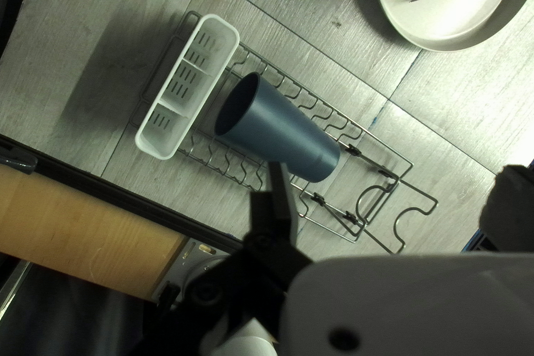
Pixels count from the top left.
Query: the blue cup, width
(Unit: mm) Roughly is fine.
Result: 71 millimetres
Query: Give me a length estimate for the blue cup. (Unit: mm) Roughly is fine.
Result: 154 millimetres
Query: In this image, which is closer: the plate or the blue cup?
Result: the blue cup
